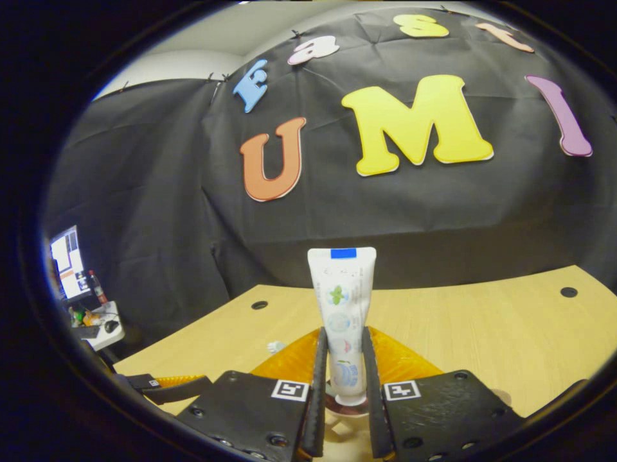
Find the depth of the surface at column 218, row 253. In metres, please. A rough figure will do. 0.90 metres
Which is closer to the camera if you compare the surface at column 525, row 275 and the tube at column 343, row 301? The tube at column 343, row 301
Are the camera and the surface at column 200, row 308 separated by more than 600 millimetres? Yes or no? Yes
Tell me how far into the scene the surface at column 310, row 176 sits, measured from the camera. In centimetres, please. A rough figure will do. 59 centimetres
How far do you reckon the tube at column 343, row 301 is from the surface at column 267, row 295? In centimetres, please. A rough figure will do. 59 centimetres
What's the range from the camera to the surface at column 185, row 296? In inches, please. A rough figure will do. 29 inches
